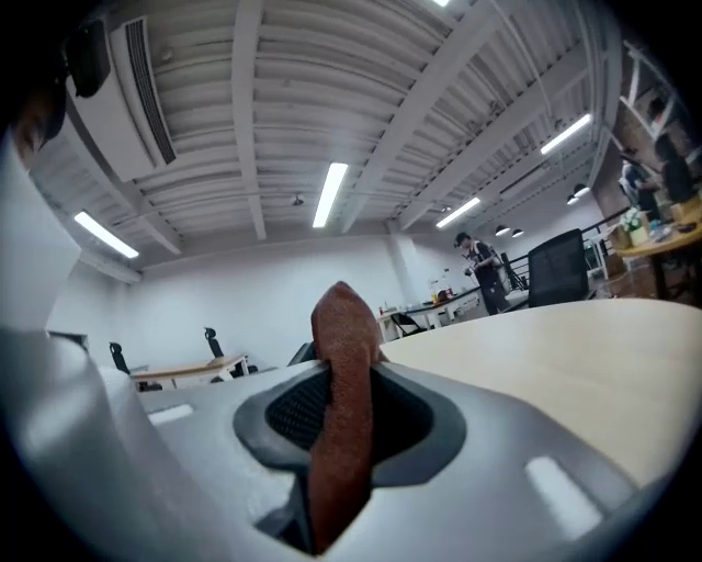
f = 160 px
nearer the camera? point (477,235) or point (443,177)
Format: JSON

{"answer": "point (443,177)"}

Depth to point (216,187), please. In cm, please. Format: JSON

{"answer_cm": 182}

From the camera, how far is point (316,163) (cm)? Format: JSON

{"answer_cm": 206}

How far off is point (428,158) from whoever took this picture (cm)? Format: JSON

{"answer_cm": 236}

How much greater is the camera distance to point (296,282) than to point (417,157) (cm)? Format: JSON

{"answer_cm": 95}

